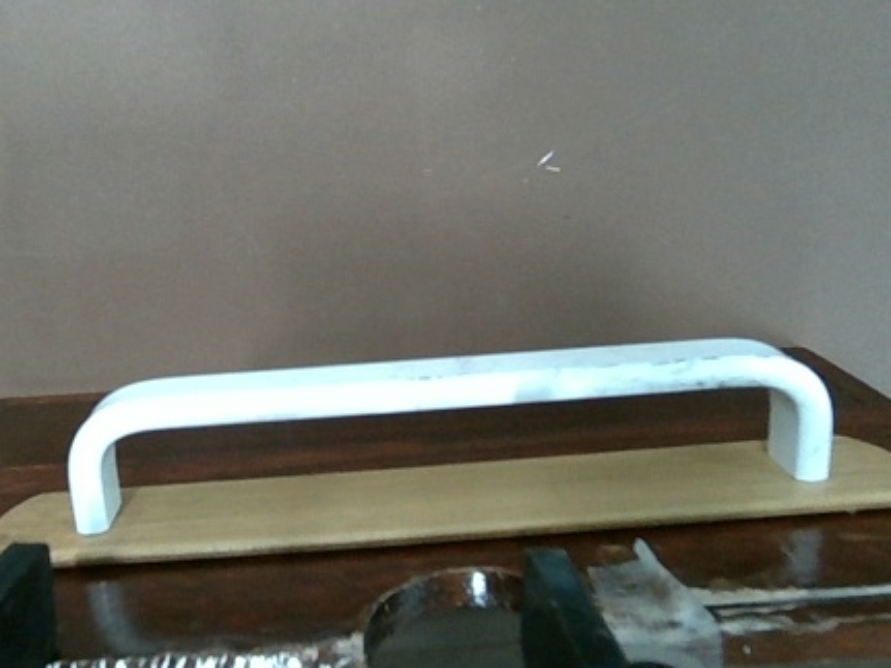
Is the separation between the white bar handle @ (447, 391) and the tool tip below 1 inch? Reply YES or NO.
NO
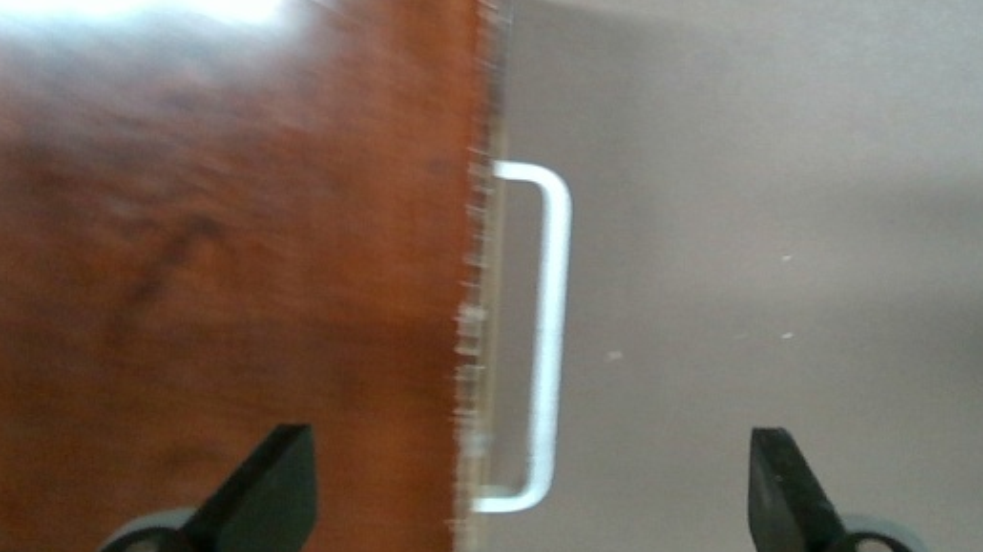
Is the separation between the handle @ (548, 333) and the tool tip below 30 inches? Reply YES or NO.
YES
